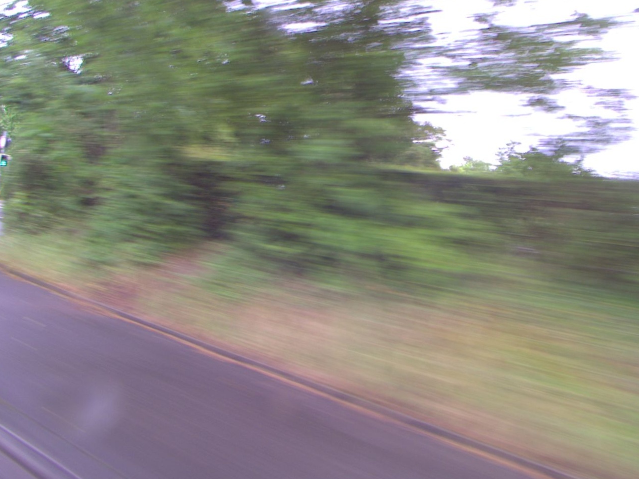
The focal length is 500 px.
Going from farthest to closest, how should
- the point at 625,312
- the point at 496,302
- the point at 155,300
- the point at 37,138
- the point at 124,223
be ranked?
1. the point at 37,138
2. the point at 124,223
3. the point at 155,300
4. the point at 496,302
5. the point at 625,312

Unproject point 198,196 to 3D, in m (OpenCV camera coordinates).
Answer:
(-2.55, -0.89, 11.02)

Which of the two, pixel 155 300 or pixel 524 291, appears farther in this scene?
pixel 155 300

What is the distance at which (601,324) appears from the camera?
13.3ft

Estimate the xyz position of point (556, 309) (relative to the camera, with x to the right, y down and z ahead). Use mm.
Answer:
(2155, 617, 4294)

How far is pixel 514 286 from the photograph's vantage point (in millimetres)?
4565

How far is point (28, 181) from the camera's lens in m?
10.5

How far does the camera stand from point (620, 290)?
468 centimetres

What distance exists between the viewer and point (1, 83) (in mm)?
11341

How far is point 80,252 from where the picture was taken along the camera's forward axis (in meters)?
8.77

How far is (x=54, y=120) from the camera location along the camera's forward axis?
1102 centimetres

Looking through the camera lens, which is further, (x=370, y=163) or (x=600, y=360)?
(x=370, y=163)

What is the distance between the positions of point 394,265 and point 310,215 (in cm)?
119

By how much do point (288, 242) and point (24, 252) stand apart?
5.98 m

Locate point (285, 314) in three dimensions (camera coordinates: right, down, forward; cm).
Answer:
(-36, 79, 556)

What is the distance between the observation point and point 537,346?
4069 millimetres

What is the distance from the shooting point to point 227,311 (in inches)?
238

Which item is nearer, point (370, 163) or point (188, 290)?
point (370, 163)

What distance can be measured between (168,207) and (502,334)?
6.06m

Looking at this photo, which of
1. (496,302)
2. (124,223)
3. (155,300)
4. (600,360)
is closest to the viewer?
(600,360)

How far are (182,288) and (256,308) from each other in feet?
3.94

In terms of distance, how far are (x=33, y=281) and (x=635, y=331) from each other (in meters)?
8.56

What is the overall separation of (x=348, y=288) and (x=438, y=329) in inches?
50.4
